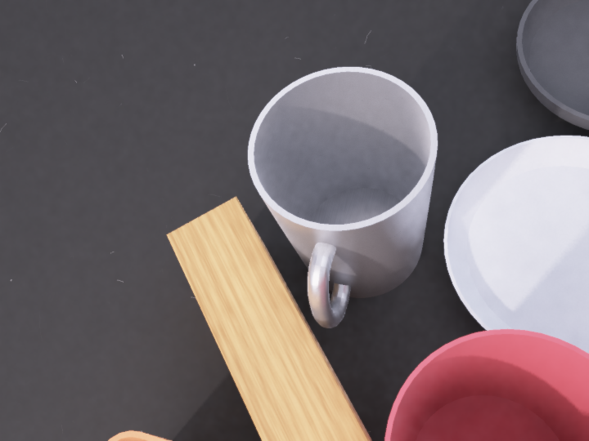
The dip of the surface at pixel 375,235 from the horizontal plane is 87°.
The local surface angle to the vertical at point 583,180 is 90°.
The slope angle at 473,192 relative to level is 45°.
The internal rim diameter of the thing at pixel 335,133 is 8.3 cm.
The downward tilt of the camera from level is 63°.
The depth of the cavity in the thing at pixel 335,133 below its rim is 11.3 cm.
